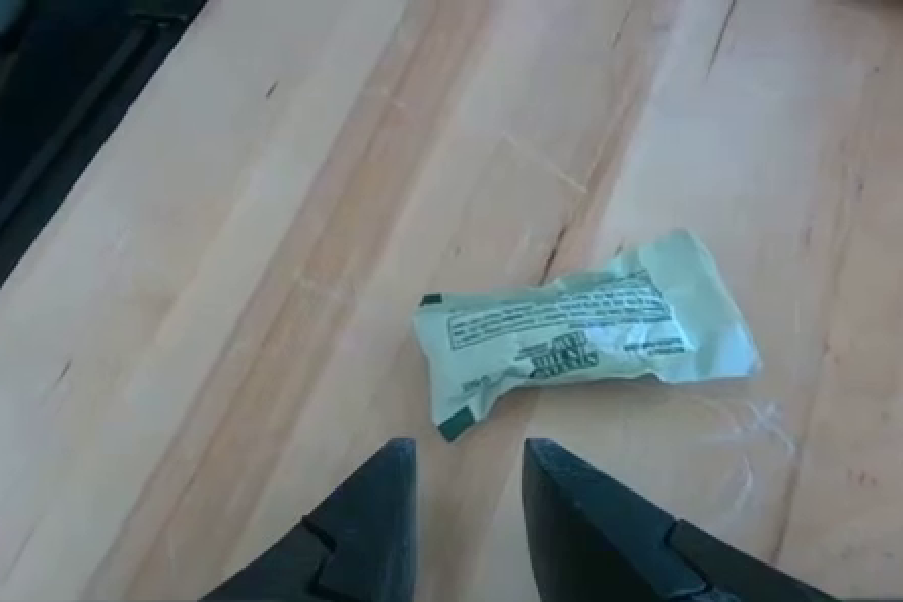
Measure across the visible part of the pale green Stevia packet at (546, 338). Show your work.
True size: about 5.6 cm
Edge pixels: (429, 364), (731, 299)
Size in the image = sqrt((731 - 429)^2 + (364 - 299)^2) = 309 px
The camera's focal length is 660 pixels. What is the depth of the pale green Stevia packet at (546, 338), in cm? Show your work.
Depth = focal length * true size / size in the image = 660 * 5.6 / 309 = 12.0 cm
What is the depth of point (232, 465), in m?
0.132
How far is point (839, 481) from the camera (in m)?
0.107
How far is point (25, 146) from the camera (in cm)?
42.8
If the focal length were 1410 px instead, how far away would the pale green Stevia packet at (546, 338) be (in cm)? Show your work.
Depth = focal length * true size / size in the image = 1410 * 5.6 / 309 = 25.6 cm
